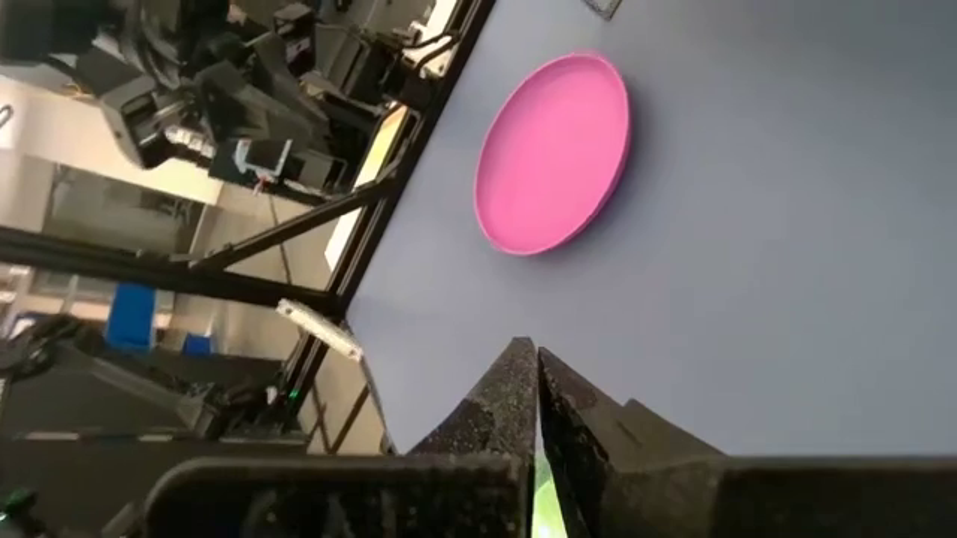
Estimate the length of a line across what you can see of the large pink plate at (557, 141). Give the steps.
Real size ≈ 19.4 cm
Edge pixels: (505, 250), (602, 56)
Size in pixels = sqrt((602 - 505)^2 + (250 - 56)^2) = 217 px
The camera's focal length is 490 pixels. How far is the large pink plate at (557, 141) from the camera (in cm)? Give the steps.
Depth = focal length * real size / size in pixels = 490 * 19.4 / 217 = 43.8 cm
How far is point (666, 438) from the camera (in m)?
0.063
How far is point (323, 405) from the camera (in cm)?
294.6
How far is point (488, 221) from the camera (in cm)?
50.5
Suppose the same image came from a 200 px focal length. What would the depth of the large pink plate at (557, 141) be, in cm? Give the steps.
Depth = focal length * real size / size in pixels = 200 * 19.4 / 217 = 17.9 cm
